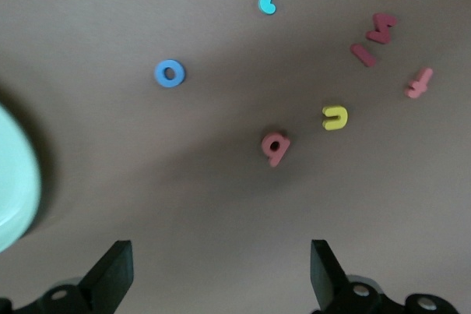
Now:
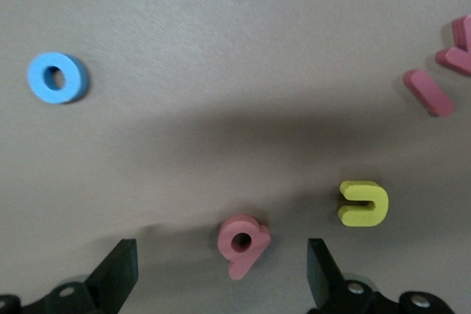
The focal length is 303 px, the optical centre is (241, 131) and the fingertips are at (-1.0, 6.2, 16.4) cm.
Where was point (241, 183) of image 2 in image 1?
[271, 115]
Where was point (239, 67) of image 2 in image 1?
[264, 54]
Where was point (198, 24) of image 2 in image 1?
[240, 34]
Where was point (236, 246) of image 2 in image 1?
[272, 148]
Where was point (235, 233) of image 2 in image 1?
[271, 142]
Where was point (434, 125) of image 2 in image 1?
[367, 71]
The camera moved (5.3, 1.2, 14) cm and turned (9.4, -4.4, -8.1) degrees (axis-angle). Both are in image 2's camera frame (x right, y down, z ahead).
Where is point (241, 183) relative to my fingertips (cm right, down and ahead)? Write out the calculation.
Same point in image 1: (271, 115)
Lens distortion: small
Without the rotation = (271, 115) rotated by (-9.4, 4.4, 8.1) degrees = (293, 171)
Parallax in x = 293 - 241 = 52 px
Pixels from centre = 293 - 241 = 52 px
Depth = (focal length * move right - pixels from centre * move ahead) / parallax = (303 * 5.3 - 52 * 14) / 52 = (1605.9 - 728) / 52 = 877.9 / 52 = 16.9 cm
Right of the camera = (x - centre x) * depth / focal length = (241 - 241) * 16.9 / 303 = 0.0 cm
Down from the camera = (y - centre y) * depth / focal length = (183 - 131) * 16.9 / 303 = 2.9 cm
From the fingertips = (right, down, depth) - fingertips = (0.0, 2.9, 16.9) - (-1.0, 6.2, 16.4) = (1.0, -3.3, 0.5) cm
Would the fingertips close on that exact spot? no
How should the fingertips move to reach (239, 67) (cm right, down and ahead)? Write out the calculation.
Same point in image 1: (264, 54)
Lens distortion: small
Without the rotation = (264, 54) rotated by (-9.4, 4.4, 8.1) degrees = (294, 110)
Parallax in x = 294 - 239 = 55 px
Pixels from centre = 294 - 241 = 53 px
Depth = (focal length * move right - pixels from centre * move ahead) / parallax = (303 * 5.3 - 53 * 14) / 55 = (1605.9 - 742) / 55 = 863.9 / 55 = 15.7 cm
Right of the camera = (x - centre x) * depth / focal length = (239 - 241) * 15.7 / 303 = -0.1 cm
Down from the camera = (y - centre y) * depth / focal length = (67 - 131) * 15.7 / 303 = -3.3 cm
From the fingertips = (right, down, depth) - fingertips = (-0.1, -3.3, 15.7) - (-1.0, 6.2, 16.4) = (0.9, -9.5, -0.7) cm
Would the fingertips close on that exact spot? no
